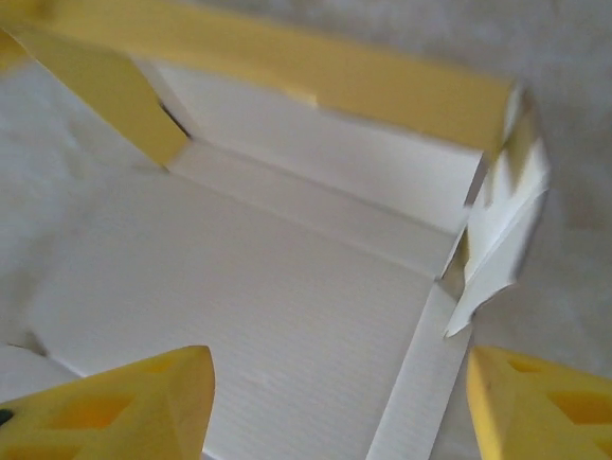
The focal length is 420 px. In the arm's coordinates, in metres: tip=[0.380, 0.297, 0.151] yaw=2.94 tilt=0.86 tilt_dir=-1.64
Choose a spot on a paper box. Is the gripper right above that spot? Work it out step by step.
Paper box: at (316, 194)
Where the gripper would land: (378, 379)
Error right in the picture ≈ -0.035 m
Error up in the picture ≈ 0.108 m
Picture right, in the arm's axes = (cos(yaw), sin(yaw)) = (cos(2.94), sin(2.94)) = (-0.980, 0.200)
Picture up, in the arm's axes = (-sin(yaw), cos(yaw)) = (-0.200, -0.980)
Move = error right × picture right + error up × picture up = -0.035 × (-0.980, 0.200) + 0.108 × (-0.200, -0.980) = (0.013, -0.113) m
New position = tip + move = (0.380, 0.297) + (0.013, -0.113) = (0.393, 0.184) m
Distance to move = √(0.013² + (-0.113)²) = 0.114 m
Lined up (within 0.02 m)? 0.114 ≥ 0.02, so no
